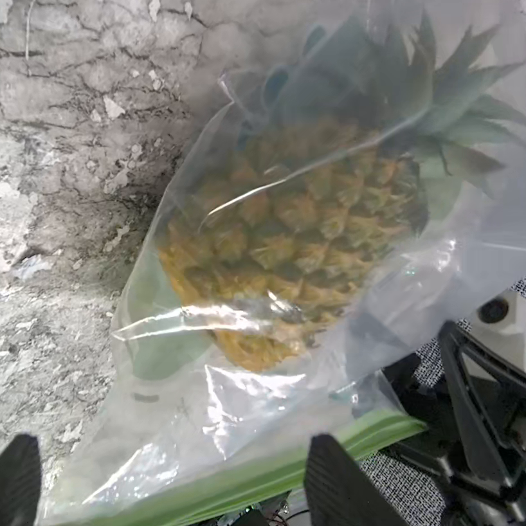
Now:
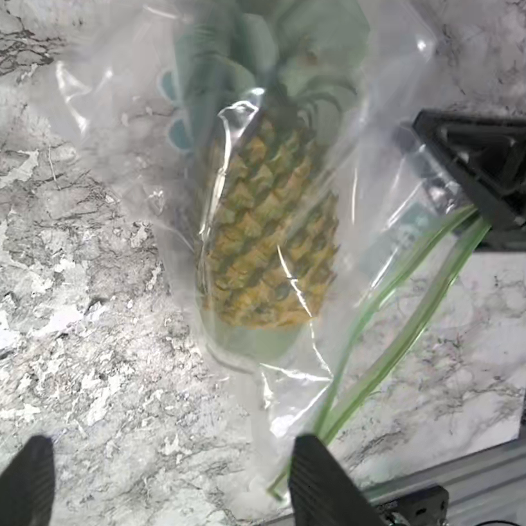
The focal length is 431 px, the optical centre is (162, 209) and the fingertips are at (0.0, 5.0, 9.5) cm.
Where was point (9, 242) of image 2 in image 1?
out of view
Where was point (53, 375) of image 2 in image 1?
out of view
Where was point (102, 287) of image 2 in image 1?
[48, 235]
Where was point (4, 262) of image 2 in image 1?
out of view
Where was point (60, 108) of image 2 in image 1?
out of view
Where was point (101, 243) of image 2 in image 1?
[66, 175]
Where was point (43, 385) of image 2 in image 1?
out of view
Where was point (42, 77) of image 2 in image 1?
out of view
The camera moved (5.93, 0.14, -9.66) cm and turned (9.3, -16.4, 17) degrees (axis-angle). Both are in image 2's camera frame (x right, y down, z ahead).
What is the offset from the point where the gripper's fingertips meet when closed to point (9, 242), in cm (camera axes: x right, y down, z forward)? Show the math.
Same point in image 1: out of view, so can't triangulate
Depth ≈ 28.6 cm
Right of the camera ≈ -10.2 cm
Down from the camera ≈ 2.0 cm
From the fingertips = (right, down, depth) - fingertips = (-10.2, 2.0, 28.6) - (0.0, 5.0, 9.5) = (-10.2, -3.0, 19.1) cm
Would closing now pinch that exact spot? no
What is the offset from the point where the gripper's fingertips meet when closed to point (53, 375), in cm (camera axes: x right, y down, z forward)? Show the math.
Same point in image 1: out of view, so can't triangulate
Depth ≈ 31.1 cm
Right of the camera ≈ -7.9 cm
Down from the camera ≈ 11.3 cm
From the fingertips = (right, down, depth) - fingertips = (-7.9, 11.3, 31.1) - (0.0, 5.0, 9.5) = (-7.9, 6.3, 21.6) cm
Would closing now pinch that exact spot? no
